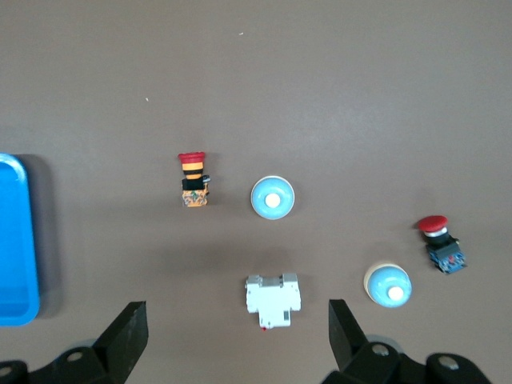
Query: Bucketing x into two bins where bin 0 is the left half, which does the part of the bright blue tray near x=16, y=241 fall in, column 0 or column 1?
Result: column 0
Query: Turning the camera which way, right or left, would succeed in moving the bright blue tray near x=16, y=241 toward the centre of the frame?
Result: left
